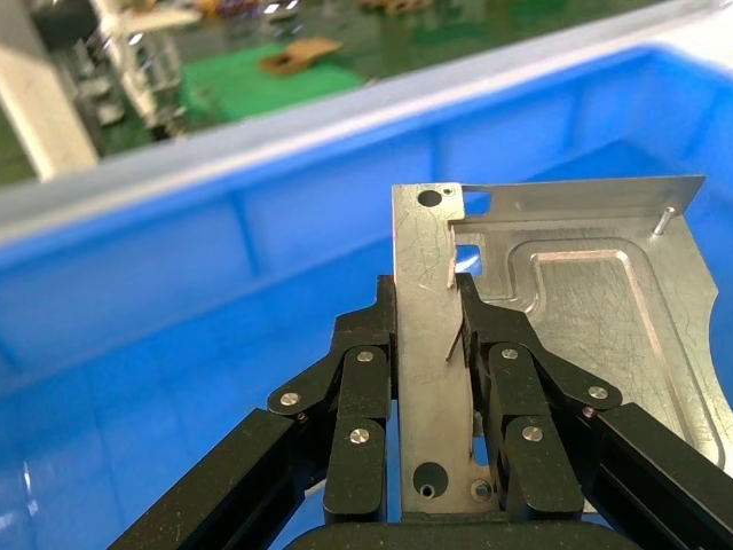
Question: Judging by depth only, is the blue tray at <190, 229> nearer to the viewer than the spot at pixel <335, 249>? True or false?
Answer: True.

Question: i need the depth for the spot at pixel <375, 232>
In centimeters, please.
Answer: 29.4 cm.

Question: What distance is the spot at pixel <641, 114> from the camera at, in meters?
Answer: 0.349 m.

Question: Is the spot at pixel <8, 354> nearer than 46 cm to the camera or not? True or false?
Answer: True.

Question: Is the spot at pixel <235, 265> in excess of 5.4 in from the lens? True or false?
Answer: True.

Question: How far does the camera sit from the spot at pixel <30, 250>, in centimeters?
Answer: 20.6 cm.

